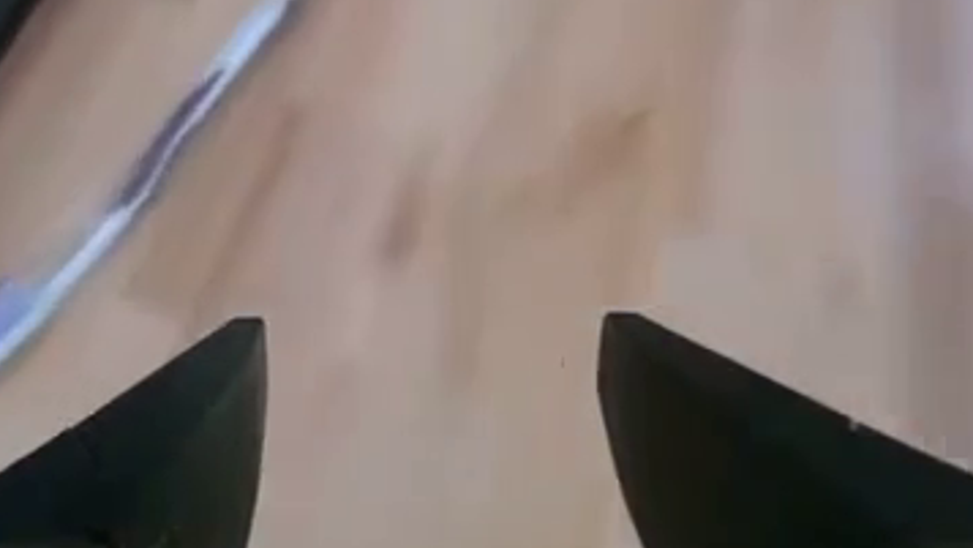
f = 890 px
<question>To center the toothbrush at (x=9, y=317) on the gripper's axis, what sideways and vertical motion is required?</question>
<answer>109 millimetres left; 61 millimetres down</answer>
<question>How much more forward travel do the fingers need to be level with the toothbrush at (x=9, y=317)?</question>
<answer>123 millimetres</answer>
